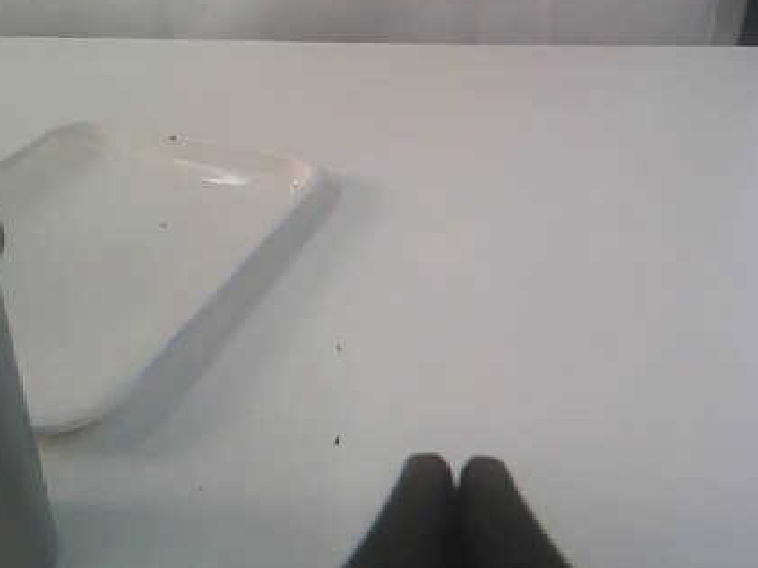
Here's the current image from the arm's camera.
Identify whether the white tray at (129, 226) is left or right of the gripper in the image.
left
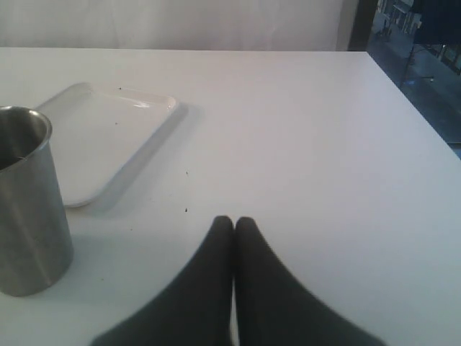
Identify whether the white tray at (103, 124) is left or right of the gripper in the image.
left
